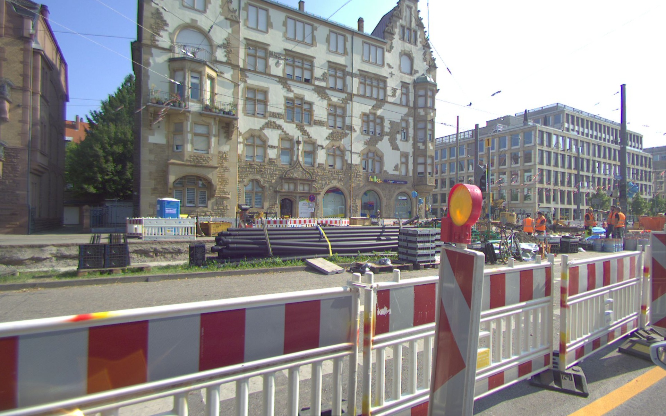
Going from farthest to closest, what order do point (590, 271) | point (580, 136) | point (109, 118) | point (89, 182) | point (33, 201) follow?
point (580, 136) → point (109, 118) → point (89, 182) → point (33, 201) → point (590, 271)

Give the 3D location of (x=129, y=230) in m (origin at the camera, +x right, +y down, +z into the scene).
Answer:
(-11.59, 1.07, 19.26)

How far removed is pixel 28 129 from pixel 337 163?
2233 centimetres

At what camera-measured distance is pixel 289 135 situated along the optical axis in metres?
29.7

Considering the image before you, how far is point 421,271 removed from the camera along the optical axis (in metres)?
7.75

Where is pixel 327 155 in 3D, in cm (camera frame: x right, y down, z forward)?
(-75, -493, 3196)

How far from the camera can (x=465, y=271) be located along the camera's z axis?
7861 millimetres

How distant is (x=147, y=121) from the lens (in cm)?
2385

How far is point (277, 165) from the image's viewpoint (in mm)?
29170

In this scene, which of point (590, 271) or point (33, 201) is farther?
point (33, 201)

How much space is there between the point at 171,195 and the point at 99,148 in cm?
2768

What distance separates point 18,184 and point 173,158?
8697 millimetres

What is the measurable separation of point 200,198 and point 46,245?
45.9 ft

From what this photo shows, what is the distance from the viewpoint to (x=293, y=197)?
3007 centimetres

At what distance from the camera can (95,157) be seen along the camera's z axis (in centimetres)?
4078

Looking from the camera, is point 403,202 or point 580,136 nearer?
point 403,202

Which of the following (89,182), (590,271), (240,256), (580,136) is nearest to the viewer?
(590,271)

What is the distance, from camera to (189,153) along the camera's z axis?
2438 centimetres

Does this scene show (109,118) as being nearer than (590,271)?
No

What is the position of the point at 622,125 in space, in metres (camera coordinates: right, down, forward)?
(16.25, -4.64, 19.36)

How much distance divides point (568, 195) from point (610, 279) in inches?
3383

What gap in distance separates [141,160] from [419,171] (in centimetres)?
2625

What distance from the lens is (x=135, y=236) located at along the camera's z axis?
16.3m
